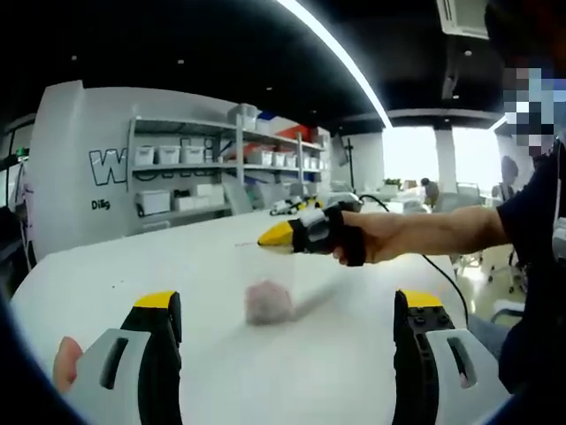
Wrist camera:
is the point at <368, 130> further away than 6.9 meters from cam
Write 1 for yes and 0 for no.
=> 0
